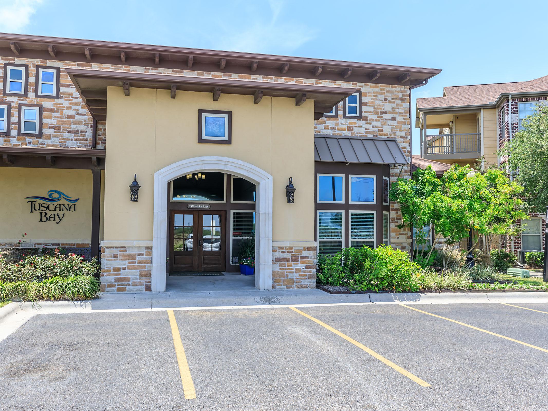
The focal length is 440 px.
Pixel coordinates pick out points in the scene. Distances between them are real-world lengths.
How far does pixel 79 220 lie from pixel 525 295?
44.5ft

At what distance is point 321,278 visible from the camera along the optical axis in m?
12.2

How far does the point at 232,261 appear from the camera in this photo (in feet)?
49.6

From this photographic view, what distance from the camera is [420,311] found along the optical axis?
9.61 m

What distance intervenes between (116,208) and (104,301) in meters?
2.28

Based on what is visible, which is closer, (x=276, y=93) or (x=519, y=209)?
(x=276, y=93)

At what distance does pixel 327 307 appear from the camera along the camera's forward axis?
991 cm

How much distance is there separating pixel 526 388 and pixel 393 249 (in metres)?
10.2

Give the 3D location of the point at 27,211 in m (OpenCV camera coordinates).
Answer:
(-8.01, 0.19, 14.26)

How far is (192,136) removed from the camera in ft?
36.7

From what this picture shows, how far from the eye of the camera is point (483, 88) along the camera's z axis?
1022 inches

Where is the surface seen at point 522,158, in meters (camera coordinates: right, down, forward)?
(9.94, -1.90, 17.89)

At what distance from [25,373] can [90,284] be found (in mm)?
4756

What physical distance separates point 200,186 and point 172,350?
917 centimetres

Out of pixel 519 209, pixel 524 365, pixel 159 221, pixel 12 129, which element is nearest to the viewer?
pixel 524 365

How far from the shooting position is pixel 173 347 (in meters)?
6.51

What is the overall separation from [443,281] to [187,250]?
8.05m

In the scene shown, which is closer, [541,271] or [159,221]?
[159,221]

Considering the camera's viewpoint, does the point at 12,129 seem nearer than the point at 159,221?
No

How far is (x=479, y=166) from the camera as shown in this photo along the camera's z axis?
21.7m

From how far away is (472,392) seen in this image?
4862mm

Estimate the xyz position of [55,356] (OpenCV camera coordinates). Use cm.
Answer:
(-297, 205, 597)

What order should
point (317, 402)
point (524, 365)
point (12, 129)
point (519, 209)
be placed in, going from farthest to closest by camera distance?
point (519, 209) → point (12, 129) → point (524, 365) → point (317, 402)
